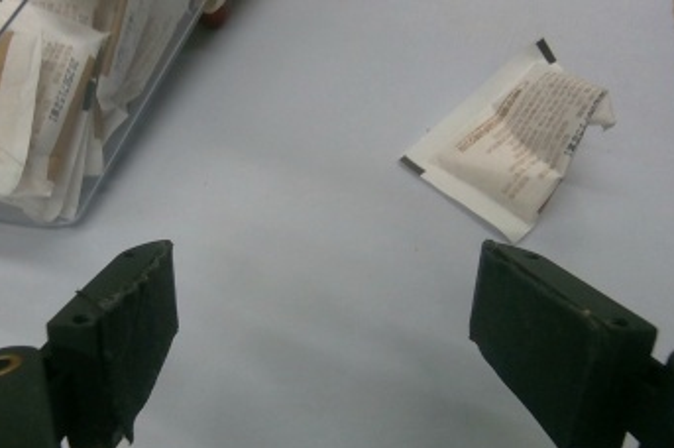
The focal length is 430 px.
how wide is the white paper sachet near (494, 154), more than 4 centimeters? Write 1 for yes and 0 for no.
1

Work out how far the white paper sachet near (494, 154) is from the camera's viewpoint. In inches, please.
5.7

